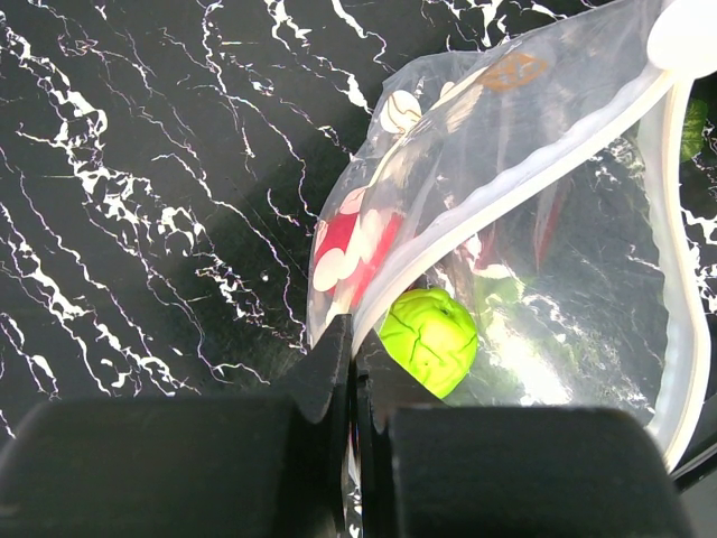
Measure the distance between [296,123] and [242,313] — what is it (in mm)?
165

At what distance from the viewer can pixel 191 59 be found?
14.79 inches

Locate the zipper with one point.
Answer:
(504, 185)

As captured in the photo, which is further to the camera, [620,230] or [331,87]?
[331,87]

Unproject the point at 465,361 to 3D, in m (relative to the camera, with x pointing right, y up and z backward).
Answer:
(0.063, -0.053, -0.260)

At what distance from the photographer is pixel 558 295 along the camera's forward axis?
338 millimetres

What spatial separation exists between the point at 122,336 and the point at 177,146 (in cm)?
17.5

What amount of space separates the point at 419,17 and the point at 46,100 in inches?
13.42

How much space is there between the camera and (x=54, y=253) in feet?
1.293

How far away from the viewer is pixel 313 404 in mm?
77

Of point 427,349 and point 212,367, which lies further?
point 212,367

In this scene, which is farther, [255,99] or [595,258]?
[255,99]

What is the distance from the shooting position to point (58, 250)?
39.4 cm

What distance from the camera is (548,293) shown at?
13.36 inches

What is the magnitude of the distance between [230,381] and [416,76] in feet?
0.962

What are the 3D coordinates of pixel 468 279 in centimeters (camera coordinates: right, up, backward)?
(8.6, -0.5, -34.4)

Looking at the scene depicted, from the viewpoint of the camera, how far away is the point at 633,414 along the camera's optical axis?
329 millimetres

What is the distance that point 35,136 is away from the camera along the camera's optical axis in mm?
396
